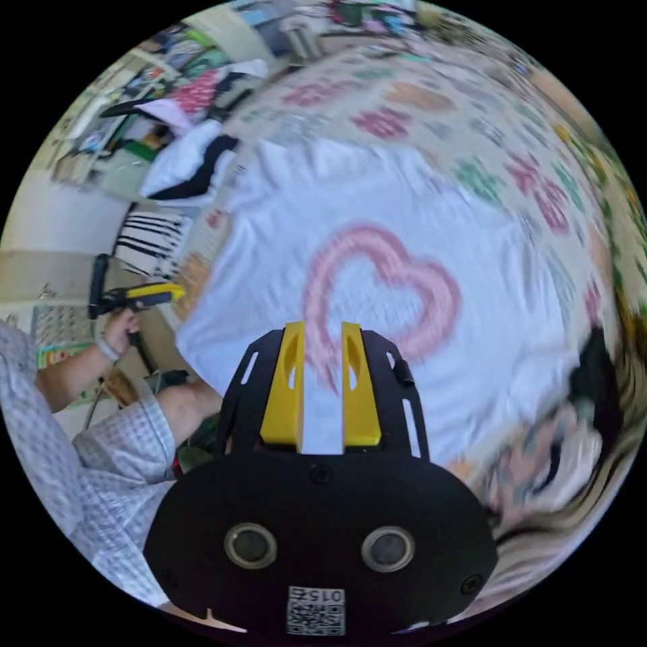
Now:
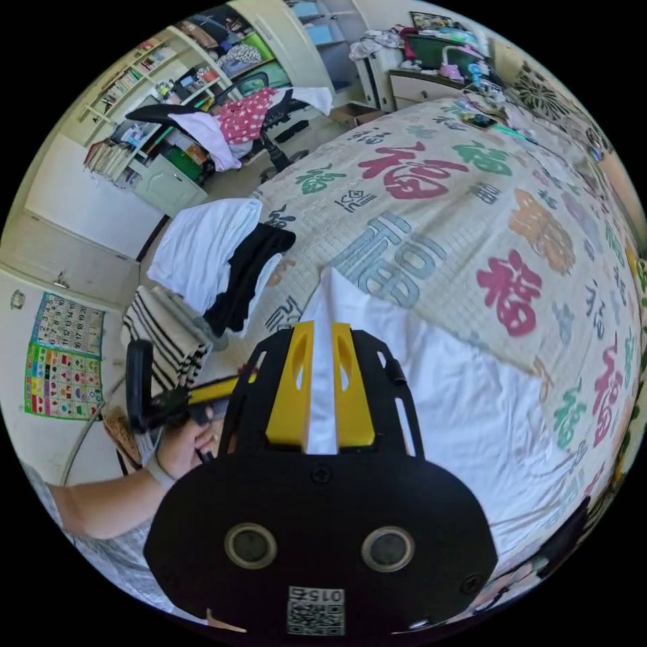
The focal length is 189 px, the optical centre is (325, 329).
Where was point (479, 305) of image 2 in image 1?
[363, 133]
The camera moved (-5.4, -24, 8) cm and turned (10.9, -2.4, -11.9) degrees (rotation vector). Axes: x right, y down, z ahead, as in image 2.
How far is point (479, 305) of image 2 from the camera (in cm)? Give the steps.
In image 1: (363, 133)
Lens distortion: too large to triangulate
Estimated depth ≈ 19.0 cm
